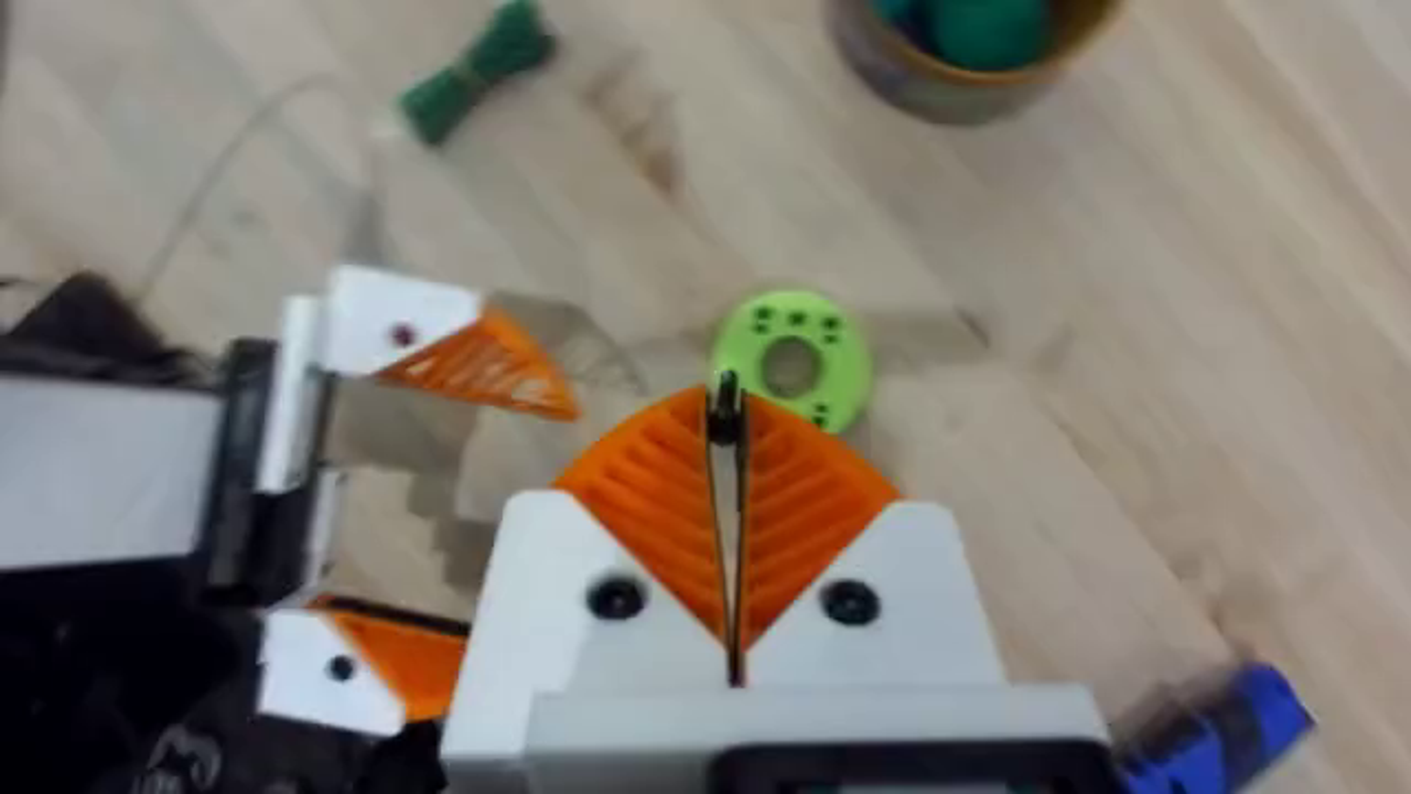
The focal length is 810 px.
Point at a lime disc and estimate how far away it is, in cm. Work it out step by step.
Position in the image: (788, 360)
Opposite edges: (727, 315), (869, 386)
Apparent size = sqrt((869 - 727)^2 + (386 - 315)^2) = 159 px
Actual size: about 9.1 cm
Distance from the camera = focal length * actual size / apparent size = 810 * 9.1 / 159 = 46.4 cm
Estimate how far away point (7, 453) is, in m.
0.230
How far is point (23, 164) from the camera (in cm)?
47.3
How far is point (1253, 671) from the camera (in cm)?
46.8
